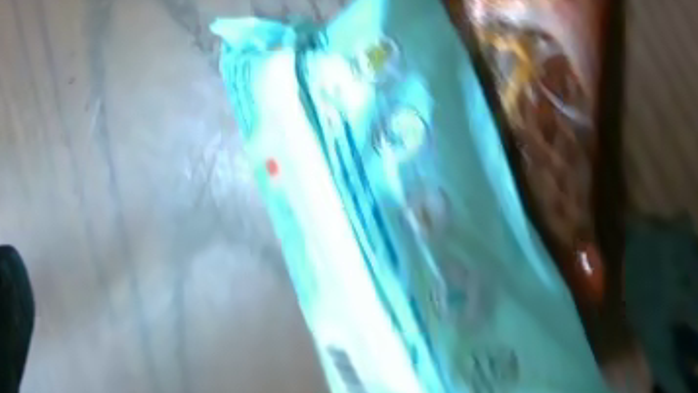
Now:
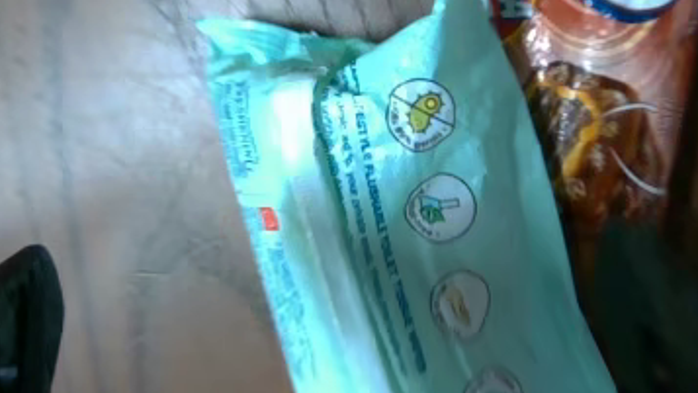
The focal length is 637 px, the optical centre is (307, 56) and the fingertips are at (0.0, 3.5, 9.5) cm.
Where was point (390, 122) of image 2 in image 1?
[354, 70]
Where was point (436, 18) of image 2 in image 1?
out of view
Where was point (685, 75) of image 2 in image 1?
[596, 23]
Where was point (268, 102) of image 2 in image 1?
[264, 72]
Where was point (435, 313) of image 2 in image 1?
[402, 220]
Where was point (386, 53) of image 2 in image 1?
[348, 17]
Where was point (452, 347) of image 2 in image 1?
[419, 246]
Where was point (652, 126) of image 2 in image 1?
[572, 65]
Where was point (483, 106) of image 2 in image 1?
[428, 51]
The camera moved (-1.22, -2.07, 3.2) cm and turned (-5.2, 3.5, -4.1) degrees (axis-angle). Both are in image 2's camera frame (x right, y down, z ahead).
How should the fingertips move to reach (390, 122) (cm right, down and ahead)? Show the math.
In image 1: (354, 70)
Lens distortion: small
With the camera's turn undone = (354, 70) rotated by (5.2, -3.5, 4.1) degrees = (316, 14)
Parallax in y = 14 - 122 = -108 px
Pixels from centre = 14 - 56 = -42 px
Depth = (focal length * move down - pixels from centre * move ahead) / parallax = (637 * (-2.07) - (-42) * 3.2) / (-108) = (-1318.59 - (-134.4)) / (-108) = -1184.19 / (-108) = 11.0 cm
Right of the camera = (x - centre x) * depth / focal length = (390 - 307) * 11.0 / 637 = 1.4 cm
Down from the camera = (y - centre y) * depth / focal length = (122 - 56) * 11.0 / 637 = 1.1 cm
Offset = (right, down, depth) - fingertips = (1.4, 1.1, 11.0) - (0.0, 3.5, 9.5) = (1.4, -2.4, 1.5) cm
Would the fingertips close on that exact spot? no
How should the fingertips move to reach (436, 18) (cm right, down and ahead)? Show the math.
In image 1: out of view, so can't triangulate
Depth by eye: about 11.2 cm
Right of the camera = (x - centre x) * depth / focal length = (436 - 307) * 11.2 / 637 = 2.3 cm
Down from the camera = (y - centre y) * depth / focal length = (18 - 56) * 11.2 / 637 = -0.7 cm
Offset = (right, down, depth) - fingertips = (2.3, -0.7, 11.2) - (0.0, 3.5, 9.5) = (2.3, -4.2, 1.7) cm
Would the fingertips close on that exact spot? no
